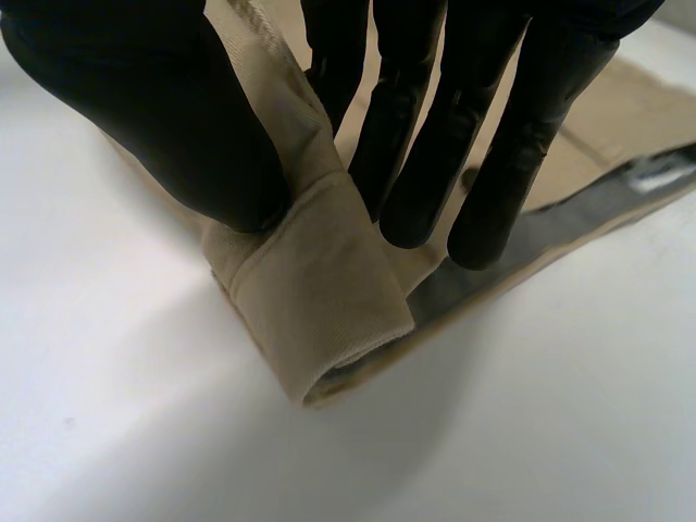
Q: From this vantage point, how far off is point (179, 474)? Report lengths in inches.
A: Around 4.4 inches.
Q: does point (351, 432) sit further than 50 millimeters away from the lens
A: Yes.
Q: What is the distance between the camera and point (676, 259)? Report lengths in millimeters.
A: Around 201 millimeters.
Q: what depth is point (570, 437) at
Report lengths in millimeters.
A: Around 132 millimeters.
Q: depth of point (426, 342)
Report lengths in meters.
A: Around 0.147 meters.
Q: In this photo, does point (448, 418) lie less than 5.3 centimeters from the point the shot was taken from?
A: No.
